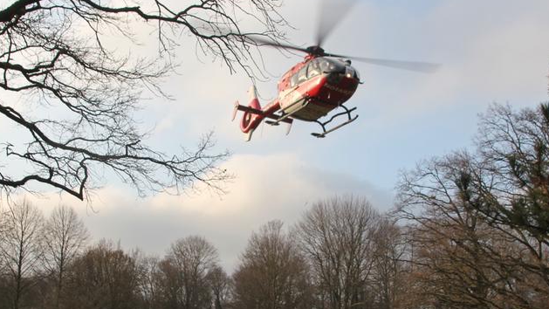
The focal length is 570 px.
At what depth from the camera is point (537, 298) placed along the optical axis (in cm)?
2121

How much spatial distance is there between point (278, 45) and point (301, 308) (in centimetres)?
5588

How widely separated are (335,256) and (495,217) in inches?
1828

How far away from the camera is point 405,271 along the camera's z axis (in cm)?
2556

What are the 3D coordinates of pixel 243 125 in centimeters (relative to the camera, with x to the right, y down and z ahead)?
(-98, -94, 1823)

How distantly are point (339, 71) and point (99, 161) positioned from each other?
6710 millimetres

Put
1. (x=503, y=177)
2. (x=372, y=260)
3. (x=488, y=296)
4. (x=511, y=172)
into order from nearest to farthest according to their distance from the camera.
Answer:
(x=511, y=172) → (x=503, y=177) → (x=488, y=296) → (x=372, y=260)

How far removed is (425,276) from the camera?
72.4ft

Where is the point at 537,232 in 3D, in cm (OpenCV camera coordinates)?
(414, 123, 891)

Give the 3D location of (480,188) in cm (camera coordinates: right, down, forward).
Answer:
(378, 62, 1037)

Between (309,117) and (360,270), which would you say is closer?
(309,117)

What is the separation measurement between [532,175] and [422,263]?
14962 mm

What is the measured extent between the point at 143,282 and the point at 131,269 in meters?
6.26

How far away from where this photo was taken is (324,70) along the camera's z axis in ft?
43.3

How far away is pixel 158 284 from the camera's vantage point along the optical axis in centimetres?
6965

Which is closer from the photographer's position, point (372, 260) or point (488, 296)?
point (488, 296)

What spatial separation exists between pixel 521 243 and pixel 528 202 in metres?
13.4

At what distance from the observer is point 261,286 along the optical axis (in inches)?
2163

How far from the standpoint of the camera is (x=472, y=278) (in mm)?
20825

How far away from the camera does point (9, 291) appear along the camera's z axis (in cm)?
5654

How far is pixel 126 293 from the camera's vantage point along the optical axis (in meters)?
61.6

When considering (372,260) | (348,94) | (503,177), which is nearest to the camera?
(348,94)

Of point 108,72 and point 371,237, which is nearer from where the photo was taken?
point 108,72
